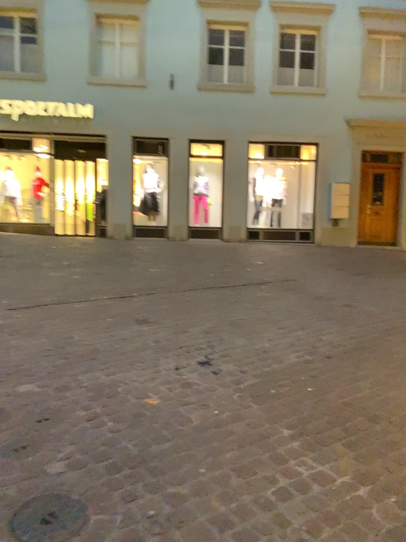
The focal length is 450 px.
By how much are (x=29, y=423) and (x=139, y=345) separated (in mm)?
1405

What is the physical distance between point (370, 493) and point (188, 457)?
82 centimetres

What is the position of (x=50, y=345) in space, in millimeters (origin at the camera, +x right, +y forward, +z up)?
(-1193, 3529, -630)

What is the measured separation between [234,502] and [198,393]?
1.02 m

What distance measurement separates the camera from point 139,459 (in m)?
2.11

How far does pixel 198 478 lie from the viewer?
1.98m

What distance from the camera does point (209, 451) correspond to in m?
2.21

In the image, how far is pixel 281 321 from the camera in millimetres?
4578

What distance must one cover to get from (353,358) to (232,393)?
1214 millimetres

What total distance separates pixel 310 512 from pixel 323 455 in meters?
0.44

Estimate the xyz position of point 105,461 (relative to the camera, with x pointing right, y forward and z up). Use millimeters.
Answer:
(-446, 2074, -908)

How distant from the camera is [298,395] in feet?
9.42

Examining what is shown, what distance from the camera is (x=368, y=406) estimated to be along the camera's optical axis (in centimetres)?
274

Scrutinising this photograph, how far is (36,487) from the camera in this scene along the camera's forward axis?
1866 millimetres

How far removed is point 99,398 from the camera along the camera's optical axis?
8.85 ft

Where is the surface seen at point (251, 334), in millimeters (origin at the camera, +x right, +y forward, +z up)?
(456, 4133, -640)

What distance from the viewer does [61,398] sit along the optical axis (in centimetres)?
266
